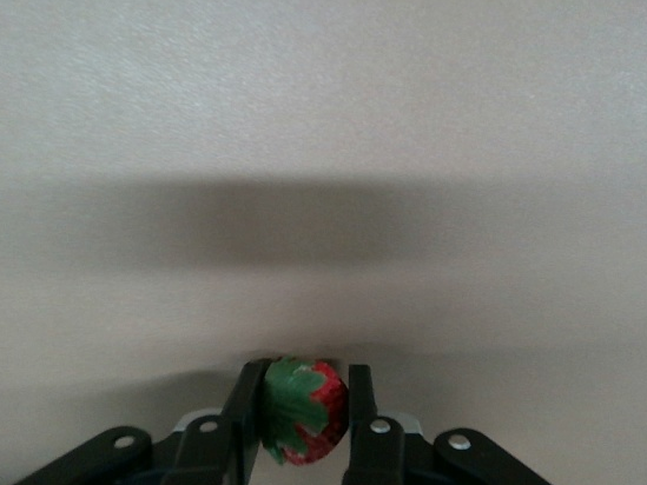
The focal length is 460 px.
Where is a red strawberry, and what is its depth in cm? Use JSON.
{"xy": [305, 416], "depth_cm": 13.7}
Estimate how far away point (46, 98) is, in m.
0.134
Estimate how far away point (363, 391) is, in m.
0.140
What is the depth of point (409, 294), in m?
0.162
